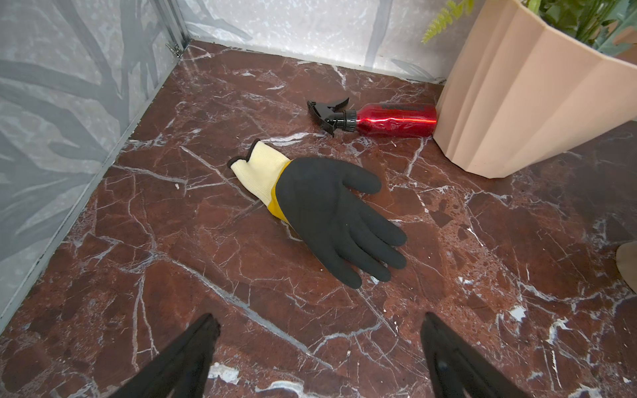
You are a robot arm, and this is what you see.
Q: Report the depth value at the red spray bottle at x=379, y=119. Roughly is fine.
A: 33 centimeters from the camera.
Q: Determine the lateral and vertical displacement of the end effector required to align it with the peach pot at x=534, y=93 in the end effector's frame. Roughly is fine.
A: The sideways and vertical offset from the gripper's axis to the peach pot at x=534, y=93 is 21 centimeters to the right and 8 centimeters up.
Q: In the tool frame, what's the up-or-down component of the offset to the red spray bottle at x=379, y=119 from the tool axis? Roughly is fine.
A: Offset is 4 centimeters up.
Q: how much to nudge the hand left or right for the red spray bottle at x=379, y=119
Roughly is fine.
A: 9 centimeters to the right to line up with the red spray bottle at x=379, y=119.
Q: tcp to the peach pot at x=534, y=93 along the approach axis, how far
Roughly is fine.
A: Estimated 17 centimeters.
